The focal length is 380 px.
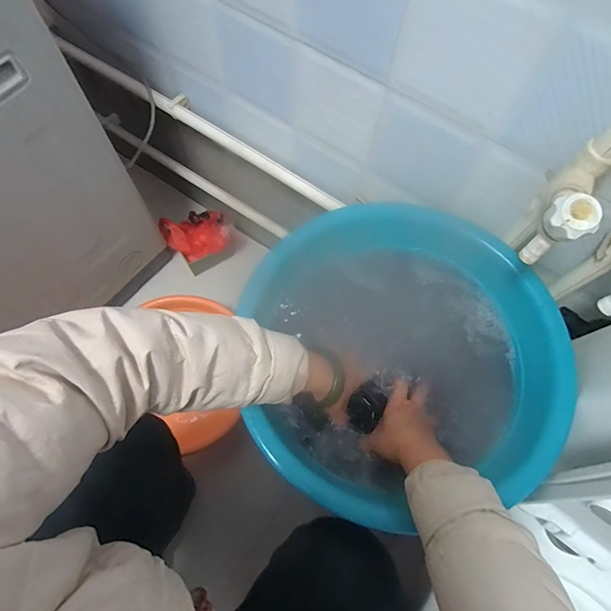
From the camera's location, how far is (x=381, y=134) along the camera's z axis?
0.577 meters

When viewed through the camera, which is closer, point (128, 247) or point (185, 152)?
point (128, 247)

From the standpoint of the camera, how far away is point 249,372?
0.348m

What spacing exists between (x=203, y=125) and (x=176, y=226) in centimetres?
28.0

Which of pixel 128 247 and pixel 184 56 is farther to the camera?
pixel 128 247

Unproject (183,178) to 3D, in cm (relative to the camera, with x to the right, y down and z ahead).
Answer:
(-30.8, -31.7, 96.5)

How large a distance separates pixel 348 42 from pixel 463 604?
0.617 metres

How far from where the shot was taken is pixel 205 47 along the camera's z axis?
67.9cm

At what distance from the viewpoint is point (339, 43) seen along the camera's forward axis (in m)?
0.521

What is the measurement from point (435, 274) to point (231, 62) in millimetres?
501

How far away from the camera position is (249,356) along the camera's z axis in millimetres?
349

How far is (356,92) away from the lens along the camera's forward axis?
22.13 inches

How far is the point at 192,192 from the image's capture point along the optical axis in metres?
1.035

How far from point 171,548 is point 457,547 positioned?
2.402 feet

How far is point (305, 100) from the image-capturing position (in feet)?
2.089

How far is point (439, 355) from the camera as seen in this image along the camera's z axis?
0.523m

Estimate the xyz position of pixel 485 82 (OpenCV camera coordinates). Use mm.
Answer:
(203, -251, 438)

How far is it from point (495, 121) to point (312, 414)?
42.2 cm

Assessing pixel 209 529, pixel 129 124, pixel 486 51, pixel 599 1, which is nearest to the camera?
pixel 599 1

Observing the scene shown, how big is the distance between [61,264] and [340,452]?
26.89 inches

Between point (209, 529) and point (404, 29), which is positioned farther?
point (209, 529)

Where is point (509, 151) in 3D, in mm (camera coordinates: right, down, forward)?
(249, -187, 472)

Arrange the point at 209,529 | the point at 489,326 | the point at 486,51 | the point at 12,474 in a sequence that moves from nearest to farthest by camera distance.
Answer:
the point at 12,474 → the point at 486,51 → the point at 489,326 → the point at 209,529
